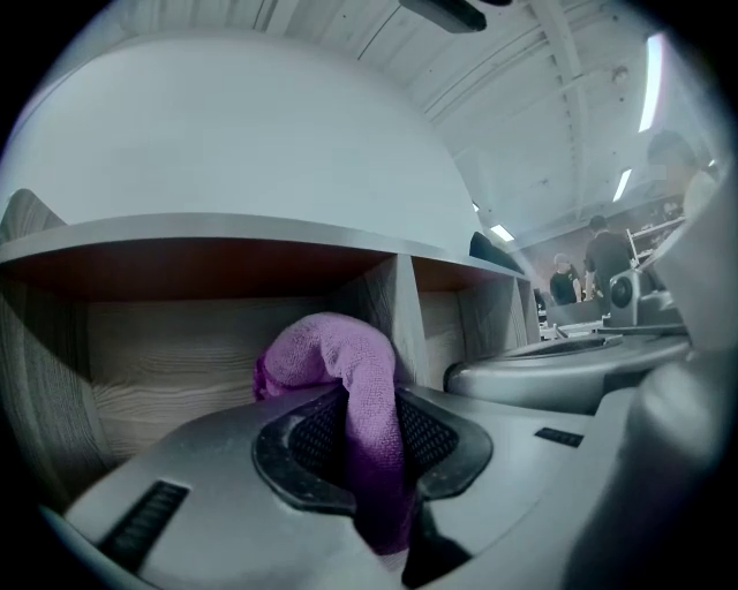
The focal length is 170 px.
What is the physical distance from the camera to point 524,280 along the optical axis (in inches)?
14.38

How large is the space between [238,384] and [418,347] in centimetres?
17.8

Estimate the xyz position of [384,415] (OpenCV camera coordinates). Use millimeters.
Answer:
(8, 66, 83)

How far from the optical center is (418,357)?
3.84 inches

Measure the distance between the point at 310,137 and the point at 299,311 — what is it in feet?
1.07

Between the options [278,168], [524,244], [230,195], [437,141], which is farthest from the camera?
[524,244]

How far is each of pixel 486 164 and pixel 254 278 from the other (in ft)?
8.25

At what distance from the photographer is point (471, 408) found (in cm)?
6.3

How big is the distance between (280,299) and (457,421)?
0.19m

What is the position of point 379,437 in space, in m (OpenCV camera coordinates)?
(0.006, 0.077, 0.078)

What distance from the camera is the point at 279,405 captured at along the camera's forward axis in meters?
0.07

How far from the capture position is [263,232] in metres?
0.06

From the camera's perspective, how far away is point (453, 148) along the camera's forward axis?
1338 mm

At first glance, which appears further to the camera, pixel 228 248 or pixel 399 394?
pixel 399 394

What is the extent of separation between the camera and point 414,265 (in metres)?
0.13

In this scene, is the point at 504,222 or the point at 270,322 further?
the point at 504,222

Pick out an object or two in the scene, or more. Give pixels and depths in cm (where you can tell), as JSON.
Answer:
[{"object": "cloth", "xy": [334, 353], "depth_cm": 9.4}, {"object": "shelf", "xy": [173, 357]}]

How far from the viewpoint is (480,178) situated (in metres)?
1.75
